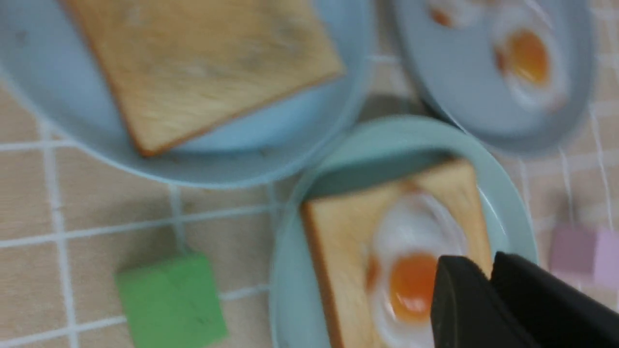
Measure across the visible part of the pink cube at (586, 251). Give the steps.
True size ≈ 3.7 cm
Edge pixels: (583, 281), (590, 229)
Size in pixels = √((590 - 583)² + (281 - 229)²) = 52 px
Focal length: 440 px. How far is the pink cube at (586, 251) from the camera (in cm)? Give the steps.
Distance = focal length × true size / size in pixels = 440 × 3.7 / 52 = 31.3 cm
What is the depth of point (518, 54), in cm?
31.9
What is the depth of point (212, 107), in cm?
20.6
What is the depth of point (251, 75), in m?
0.217
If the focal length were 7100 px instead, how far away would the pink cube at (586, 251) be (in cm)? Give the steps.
Distance = focal length × true size / size in pixels = 7100 × 3.7 / 52 = 505.2 cm
